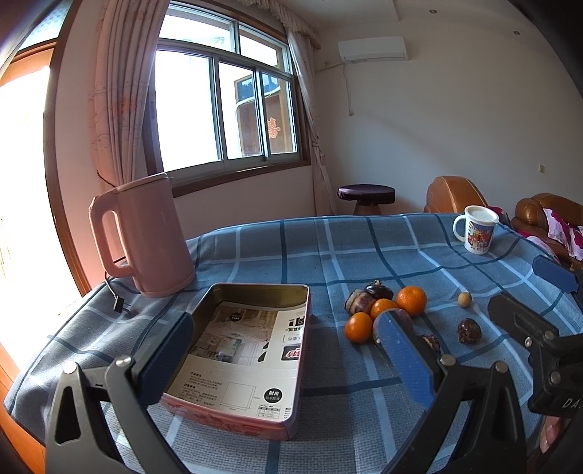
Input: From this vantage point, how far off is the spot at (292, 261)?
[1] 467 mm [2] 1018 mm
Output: 1
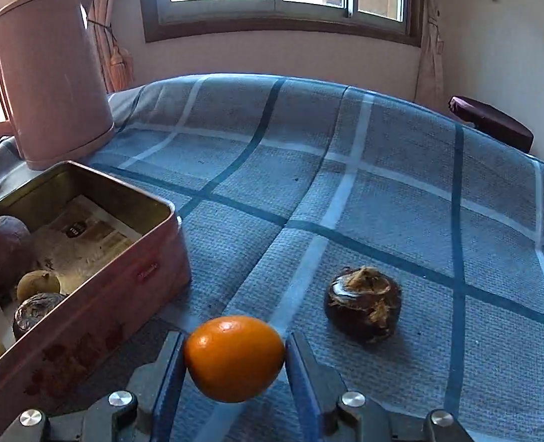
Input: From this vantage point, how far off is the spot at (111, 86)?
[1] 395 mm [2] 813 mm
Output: 2
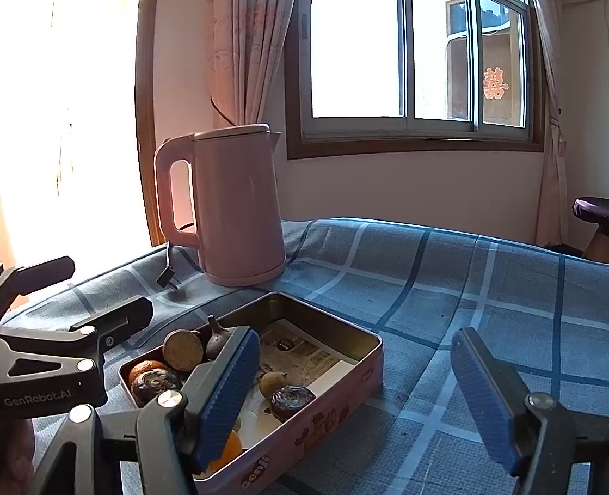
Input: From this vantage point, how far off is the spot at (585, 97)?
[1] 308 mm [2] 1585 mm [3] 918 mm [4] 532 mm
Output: 2
